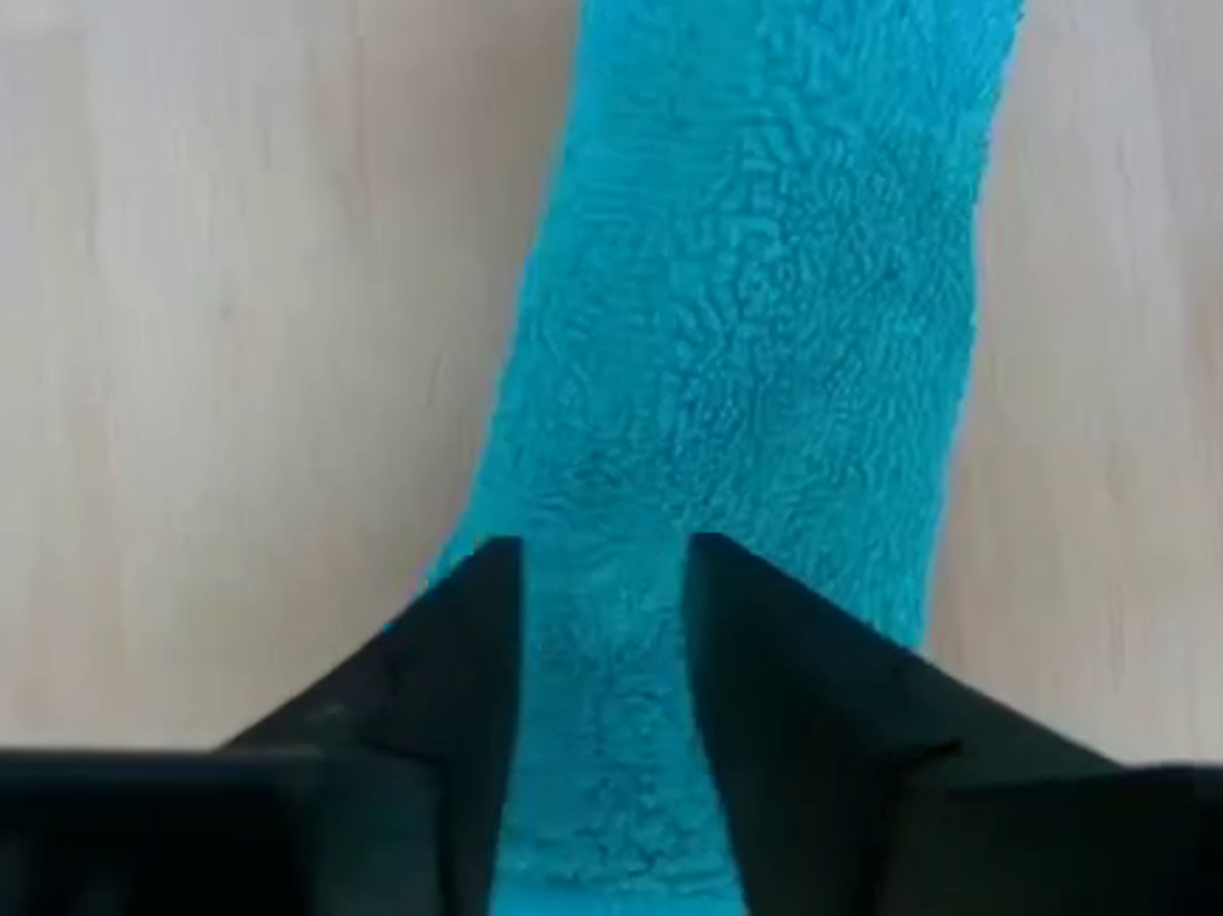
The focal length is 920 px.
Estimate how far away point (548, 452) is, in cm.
12.5
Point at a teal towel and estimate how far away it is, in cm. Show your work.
Pixel: (739, 362)
Opposite edges: (509, 361), (947, 438)
Size in pixels = √((947 − 509)² + (438 − 361)²) = 445 px
Physical size ≈ 6.5 cm
Depth = focal length × physical size ÷ size in pixels = 920 × 6.5 ÷ 445 = 13.4 cm
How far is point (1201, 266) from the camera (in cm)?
16.6
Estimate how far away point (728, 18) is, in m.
0.126
